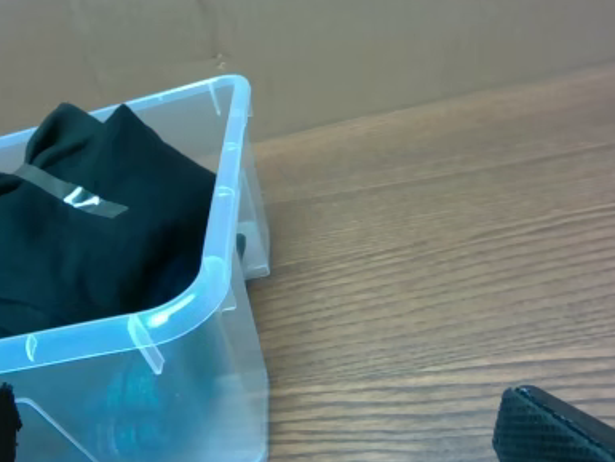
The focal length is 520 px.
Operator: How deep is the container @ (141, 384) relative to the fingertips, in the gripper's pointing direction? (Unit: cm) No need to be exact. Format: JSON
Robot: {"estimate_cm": 9}
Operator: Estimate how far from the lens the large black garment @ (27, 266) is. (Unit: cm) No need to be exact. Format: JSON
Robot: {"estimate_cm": 25}
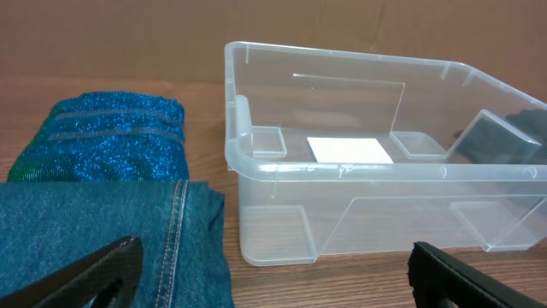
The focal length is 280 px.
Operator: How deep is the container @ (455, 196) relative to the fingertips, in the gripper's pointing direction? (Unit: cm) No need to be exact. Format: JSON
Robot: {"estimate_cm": 12}
